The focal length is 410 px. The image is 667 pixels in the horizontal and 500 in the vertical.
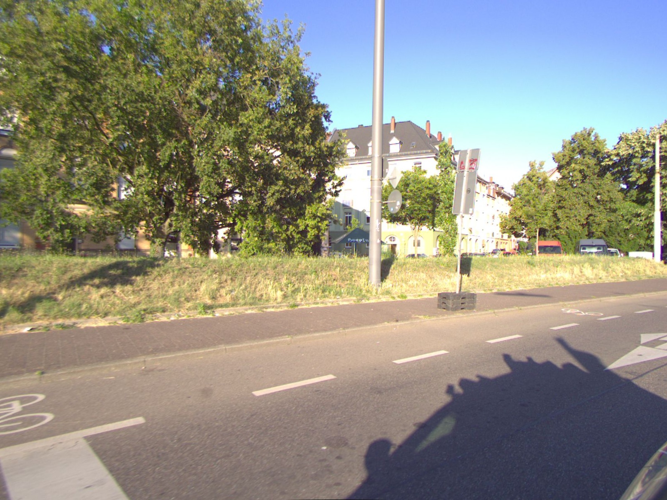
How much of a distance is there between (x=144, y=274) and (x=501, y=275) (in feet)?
38.3

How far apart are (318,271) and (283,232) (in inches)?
318

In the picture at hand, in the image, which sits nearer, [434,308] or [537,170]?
[434,308]

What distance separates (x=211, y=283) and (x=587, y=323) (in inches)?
301

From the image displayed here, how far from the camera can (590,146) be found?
4666 cm

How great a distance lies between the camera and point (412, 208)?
32.3 m

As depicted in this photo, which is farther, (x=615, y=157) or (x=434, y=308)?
(x=615, y=157)

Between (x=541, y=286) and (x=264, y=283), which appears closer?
(x=264, y=283)

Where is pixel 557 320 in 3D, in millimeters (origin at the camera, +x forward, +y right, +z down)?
(8191, 4461, 1353)

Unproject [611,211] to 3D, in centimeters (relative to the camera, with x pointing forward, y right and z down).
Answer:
(4538, 3084, -418)

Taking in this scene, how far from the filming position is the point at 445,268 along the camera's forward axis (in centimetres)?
1390

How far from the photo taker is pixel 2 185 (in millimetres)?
17019

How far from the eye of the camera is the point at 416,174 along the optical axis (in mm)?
30321

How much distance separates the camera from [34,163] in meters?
13.2

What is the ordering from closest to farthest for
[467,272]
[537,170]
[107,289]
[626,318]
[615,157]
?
[107,289] → [626,318] → [467,272] → [615,157] → [537,170]

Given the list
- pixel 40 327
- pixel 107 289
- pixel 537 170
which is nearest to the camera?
pixel 40 327

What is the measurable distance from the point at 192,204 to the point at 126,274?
32.3 ft

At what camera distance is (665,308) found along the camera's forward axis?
33.5 feet

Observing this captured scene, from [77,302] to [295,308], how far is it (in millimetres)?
3857

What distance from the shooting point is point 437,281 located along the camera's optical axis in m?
12.4

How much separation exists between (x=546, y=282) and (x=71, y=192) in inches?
693

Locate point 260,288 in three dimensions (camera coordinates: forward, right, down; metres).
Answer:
(9.49, -1.66, 0.84)

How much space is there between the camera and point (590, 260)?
20377 millimetres
